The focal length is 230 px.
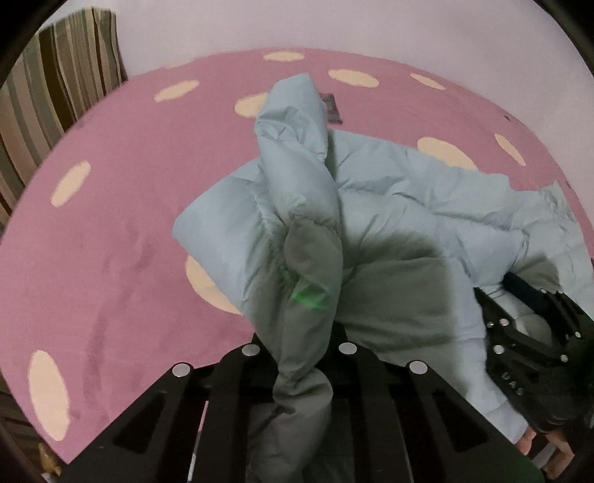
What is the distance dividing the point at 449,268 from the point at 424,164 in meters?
0.10

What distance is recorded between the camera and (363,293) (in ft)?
0.43

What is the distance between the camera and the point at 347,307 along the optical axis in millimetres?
128

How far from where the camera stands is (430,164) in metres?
0.18

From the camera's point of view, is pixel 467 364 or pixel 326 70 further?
pixel 326 70

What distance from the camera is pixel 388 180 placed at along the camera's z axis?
0.550 ft

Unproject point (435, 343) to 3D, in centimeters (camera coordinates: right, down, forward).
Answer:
(7.9, 5.5, 10.9)

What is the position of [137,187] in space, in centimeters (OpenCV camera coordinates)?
(-18.1, -6.9, 20.0)

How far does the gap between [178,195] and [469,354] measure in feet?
0.88

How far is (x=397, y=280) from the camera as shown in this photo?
13.1 centimetres

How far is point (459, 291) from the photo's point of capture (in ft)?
0.40

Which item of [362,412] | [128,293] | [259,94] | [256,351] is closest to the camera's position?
[362,412]

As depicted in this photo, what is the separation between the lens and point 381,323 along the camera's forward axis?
12.0cm

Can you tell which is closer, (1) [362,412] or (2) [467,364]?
(1) [362,412]

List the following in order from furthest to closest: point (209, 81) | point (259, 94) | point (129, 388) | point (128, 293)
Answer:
point (209, 81) → point (259, 94) → point (128, 293) → point (129, 388)

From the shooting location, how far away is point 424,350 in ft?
0.35

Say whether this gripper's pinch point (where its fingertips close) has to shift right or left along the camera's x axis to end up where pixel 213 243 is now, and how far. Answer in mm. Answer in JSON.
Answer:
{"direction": "left", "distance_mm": 46}

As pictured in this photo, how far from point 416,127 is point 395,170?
188 mm

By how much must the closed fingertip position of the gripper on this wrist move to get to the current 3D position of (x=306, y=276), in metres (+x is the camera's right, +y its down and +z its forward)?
(0.003, -0.024, -0.038)

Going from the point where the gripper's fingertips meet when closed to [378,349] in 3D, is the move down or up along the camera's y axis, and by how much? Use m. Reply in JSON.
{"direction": "down", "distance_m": 0.021}

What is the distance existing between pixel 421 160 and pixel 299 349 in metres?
0.19

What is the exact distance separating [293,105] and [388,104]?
281 mm

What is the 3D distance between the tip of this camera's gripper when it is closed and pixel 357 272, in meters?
0.04

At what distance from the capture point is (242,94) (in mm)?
307

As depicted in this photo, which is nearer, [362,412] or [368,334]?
[362,412]

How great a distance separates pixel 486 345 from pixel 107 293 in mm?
286

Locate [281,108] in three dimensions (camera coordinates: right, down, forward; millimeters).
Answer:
(-12, -93, 131)
